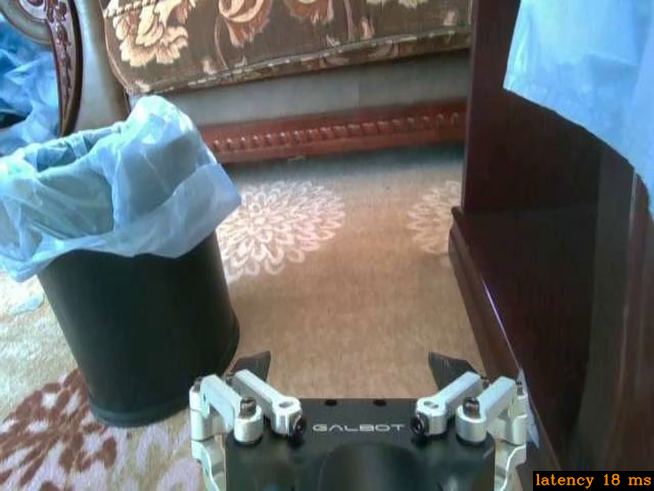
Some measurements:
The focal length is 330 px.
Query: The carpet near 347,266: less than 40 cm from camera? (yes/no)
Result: no
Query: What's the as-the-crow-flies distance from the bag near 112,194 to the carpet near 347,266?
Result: 42.1 cm
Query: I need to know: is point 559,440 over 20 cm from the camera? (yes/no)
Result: yes
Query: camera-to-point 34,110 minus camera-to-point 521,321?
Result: 79.4 cm
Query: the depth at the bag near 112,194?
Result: 33.8 cm
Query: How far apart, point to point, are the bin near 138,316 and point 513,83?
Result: 43.8 cm
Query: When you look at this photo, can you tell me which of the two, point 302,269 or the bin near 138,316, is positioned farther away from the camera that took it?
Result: point 302,269
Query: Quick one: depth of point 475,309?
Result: 48.5 cm
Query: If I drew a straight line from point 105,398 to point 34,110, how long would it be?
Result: 119.7 cm
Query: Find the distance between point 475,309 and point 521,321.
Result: 9.0 cm
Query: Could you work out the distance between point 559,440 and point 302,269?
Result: 47.6 cm
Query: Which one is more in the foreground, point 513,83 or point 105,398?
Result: point 513,83
